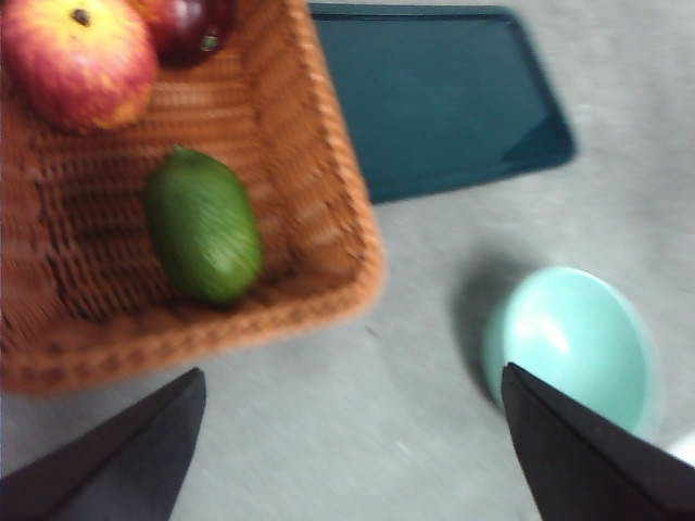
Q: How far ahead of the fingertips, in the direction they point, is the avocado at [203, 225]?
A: 0.129 metres
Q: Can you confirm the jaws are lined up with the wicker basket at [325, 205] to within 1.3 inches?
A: yep
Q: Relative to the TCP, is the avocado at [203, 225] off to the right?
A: nope
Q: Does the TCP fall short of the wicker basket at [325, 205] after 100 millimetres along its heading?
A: yep
